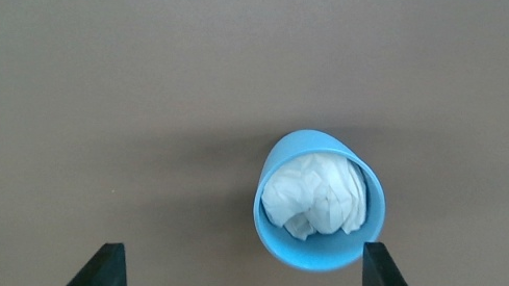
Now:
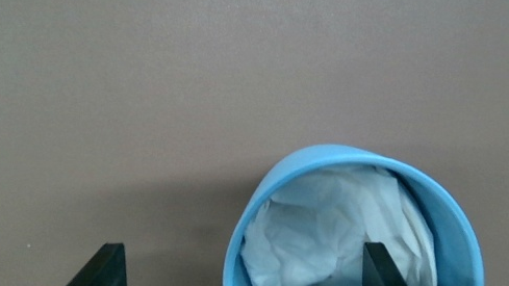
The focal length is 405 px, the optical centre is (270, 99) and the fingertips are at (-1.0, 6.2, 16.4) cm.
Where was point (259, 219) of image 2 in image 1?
[270, 177]
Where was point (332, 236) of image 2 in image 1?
[311, 186]
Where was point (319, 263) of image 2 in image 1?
[303, 201]
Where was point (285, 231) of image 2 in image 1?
[284, 183]
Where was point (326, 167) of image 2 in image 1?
[310, 152]
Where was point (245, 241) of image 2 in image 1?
[263, 191]
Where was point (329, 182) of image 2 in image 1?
[310, 156]
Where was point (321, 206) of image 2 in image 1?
[305, 170]
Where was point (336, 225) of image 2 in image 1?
[313, 180]
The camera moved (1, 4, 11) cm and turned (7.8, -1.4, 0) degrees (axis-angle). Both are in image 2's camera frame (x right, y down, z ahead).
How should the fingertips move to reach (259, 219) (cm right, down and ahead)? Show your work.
In image 1: (270, 177)
Lens distortion: small
With the camera's turn undone = (270, 177) rotated by (-7.8, 1.4, 0) degrees = (280, 236)
Shift in x = 280 - 259 = 21 px
Pixels from centre = 280 - 270 = 10 px
Depth = (focal length * move right - pixels from centre * move ahead) / shift = (405 * 1 - 10 * 11) / 21 = (405 - 110) / 21 = 295 / 21 = 14.0 cm
Right of the camera = (x - centre x) * depth / focal length = (259 - 270) * 14.0 / 405 = -0.4 cm
Down from the camera = (y - centre y) * depth / focal length = (219 - 99) * 14.0 / 405 = 4.1 cm
From the fingertips = (right, down, depth) - fingertips = (-0.4, 4.1, 14.0) - (-1.0, 6.2, 16.4) = (0.6, -2.1, -2.4) cm
Is that point where the fingertips would close? no
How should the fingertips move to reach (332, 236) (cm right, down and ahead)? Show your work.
In image 1: (311, 186)
Lens distortion: small, but the parallax is too slight for a reliable depth
Estimated depth: about 15.0 cm
Right of the camera = (x - centre x) * depth / focal length = (332 - 270) * 15.0 / 405 = 2.3 cm
Down from the camera = (y - centre y) * depth / focal length = (236 - 99) * 15.0 / 405 = 5.1 cm
From the fingertips = (right, down, depth) - fingertips = (2.3, 5.1, 15.0) - (-1.0, 6.2, 16.4) = (3.3, -1.1, -1.4) cm
Is that point where the fingertips would close? maybe
